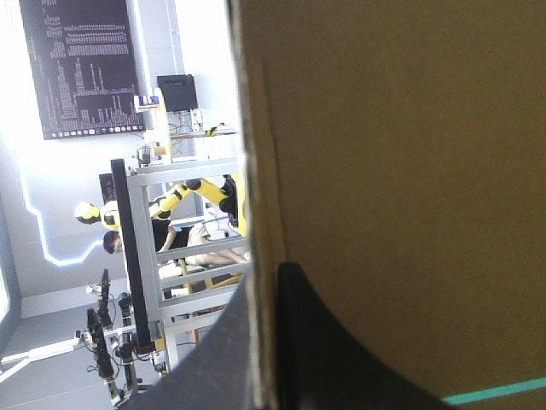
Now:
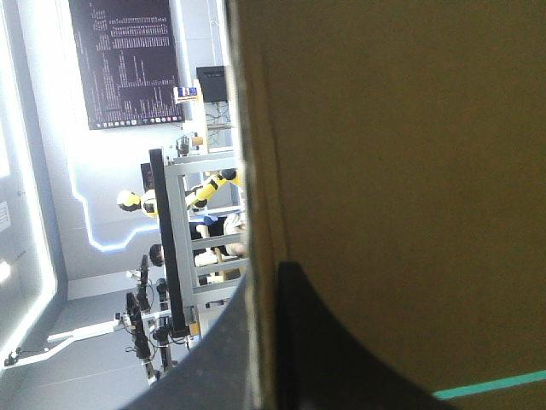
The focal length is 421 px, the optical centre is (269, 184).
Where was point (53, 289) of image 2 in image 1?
[5, 308]
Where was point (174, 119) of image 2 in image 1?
[134, 128]
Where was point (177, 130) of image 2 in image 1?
[137, 139]
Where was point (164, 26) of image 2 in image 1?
[122, 33]
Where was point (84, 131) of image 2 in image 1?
[39, 140]
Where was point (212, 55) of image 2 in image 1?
[172, 63]
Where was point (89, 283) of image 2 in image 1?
[44, 299]
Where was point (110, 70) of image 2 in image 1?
[66, 78]
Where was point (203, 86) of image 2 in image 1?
[165, 95]
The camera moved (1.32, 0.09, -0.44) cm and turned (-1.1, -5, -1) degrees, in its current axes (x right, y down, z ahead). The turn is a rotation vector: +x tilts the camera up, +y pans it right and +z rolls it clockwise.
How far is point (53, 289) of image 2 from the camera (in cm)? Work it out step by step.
Match in image 1: (5, 308)
Lens distortion: small
Corrected for the turn = (5, 308) rotated by (1.1, 5, 1) degrees = (53, 289)
Parallax in x = 53 - 53 = 0 px, too small to triangulate
Depth: about 457.1 cm
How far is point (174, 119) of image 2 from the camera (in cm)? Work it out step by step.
Match in image 1: (134, 128)
Lens distortion: small
Corrected for the turn = (134, 128) rotated by (1.1, 5, 1) degrees = (174, 119)
Parallax in x = 174 - 174 = 0 px, too small to triangulate
Depth: about 481.1 cm
